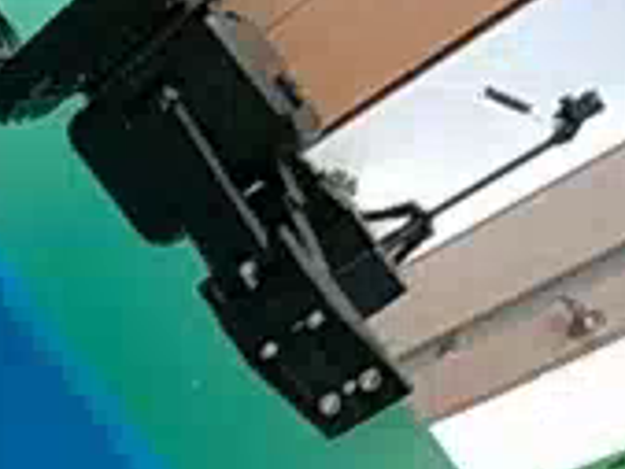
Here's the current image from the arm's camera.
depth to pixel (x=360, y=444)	3 ft
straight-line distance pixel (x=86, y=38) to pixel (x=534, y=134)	9 ft
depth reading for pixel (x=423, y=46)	10 ft
